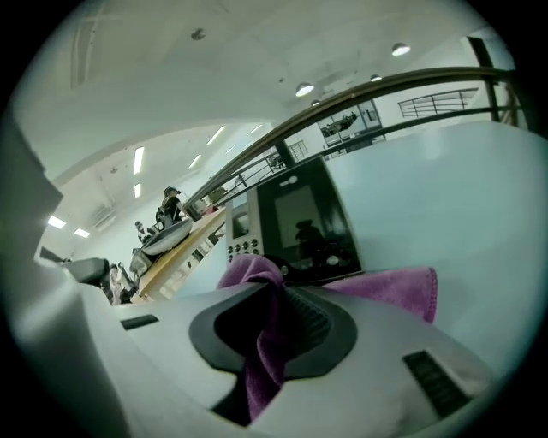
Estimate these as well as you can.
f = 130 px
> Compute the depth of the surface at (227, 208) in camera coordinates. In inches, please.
7.7 inches
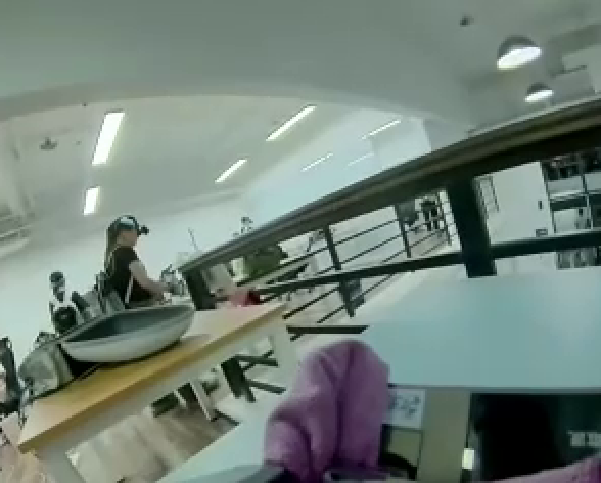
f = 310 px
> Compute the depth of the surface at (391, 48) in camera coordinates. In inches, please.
136.3 inches
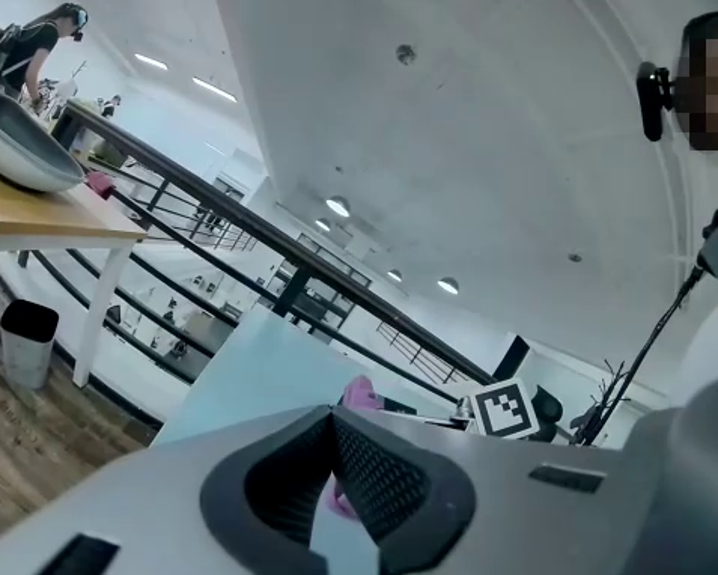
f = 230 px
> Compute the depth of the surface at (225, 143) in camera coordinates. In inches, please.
163.4 inches
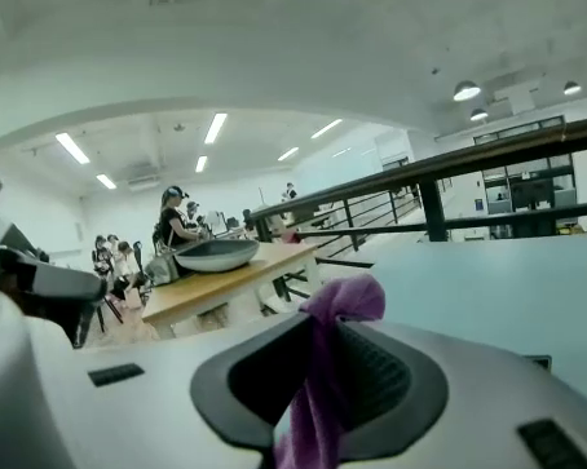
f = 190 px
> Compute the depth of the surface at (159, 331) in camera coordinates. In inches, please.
24.8 inches
